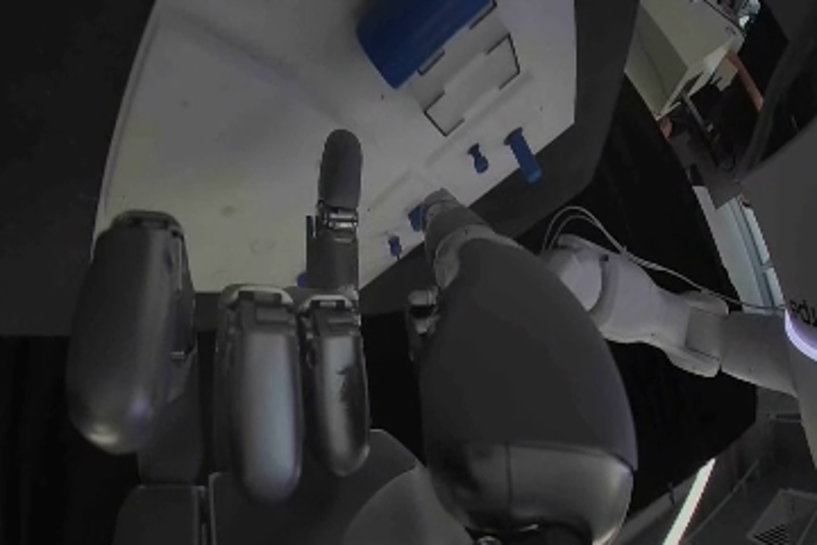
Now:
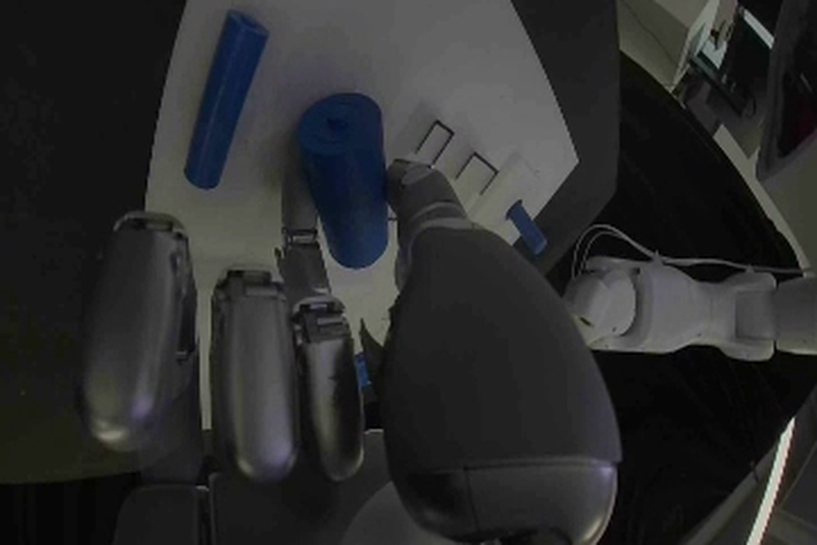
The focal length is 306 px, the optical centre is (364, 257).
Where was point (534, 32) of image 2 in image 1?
out of view
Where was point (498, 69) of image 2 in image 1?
out of view
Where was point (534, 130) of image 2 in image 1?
[552, 61]
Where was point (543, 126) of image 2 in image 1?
[560, 62]
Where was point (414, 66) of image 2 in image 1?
out of view
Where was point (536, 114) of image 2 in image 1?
[558, 46]
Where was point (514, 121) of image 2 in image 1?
[539, 39]
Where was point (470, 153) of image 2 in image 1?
[506, 38]
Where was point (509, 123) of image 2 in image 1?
[536, 39]
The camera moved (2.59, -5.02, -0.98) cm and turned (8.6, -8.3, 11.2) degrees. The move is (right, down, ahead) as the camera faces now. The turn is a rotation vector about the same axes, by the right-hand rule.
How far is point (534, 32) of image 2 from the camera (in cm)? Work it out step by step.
Match in image 1: out of view, so can't triangulate
Estimated depth ≈ 14.8 cm
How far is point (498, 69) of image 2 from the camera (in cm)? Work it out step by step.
Match in image 1: out of view, so can't triangulate
Estimated depth ≈ 15.4 cm
